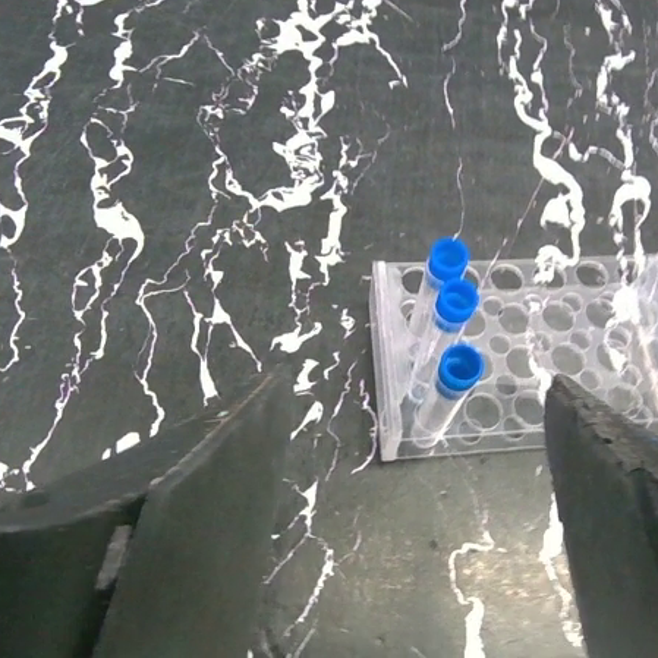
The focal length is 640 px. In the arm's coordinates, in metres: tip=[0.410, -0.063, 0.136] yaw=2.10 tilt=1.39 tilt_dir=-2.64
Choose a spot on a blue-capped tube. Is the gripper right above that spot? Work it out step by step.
Blue-capped tube: pixel (459, 372)
Spot straight below the gripper: (379, 502)
Offset right in the image ≈ 0.018 m
Offset up in the image ≈ 0.022 m
Image right, in the arm's axes = (cos(yaw), sin(yaw)) = (cos(2.10), sin(2.10)) = (-0.505, 0.863)
Image up, in the arm's axes = (-sin(yaw), cos(yaw)) = (-0.863, -0.505)
Move = offset right * image right + offset up * image up = 0.018 * (-0.505, 0.863) + 0.022 * (-0.863, -0.505) = (-0.028, 0.004) m
Goal = tip + move = (0.410, -0.063) + (-0.028, 0.004) = (0.382, -0.059) m
Length of the move = sqrt((-0.028)^2 + 0.004^2) = 0.028 m
Lined up (within 0.02 m)? 0.028 >= 0.02, so no
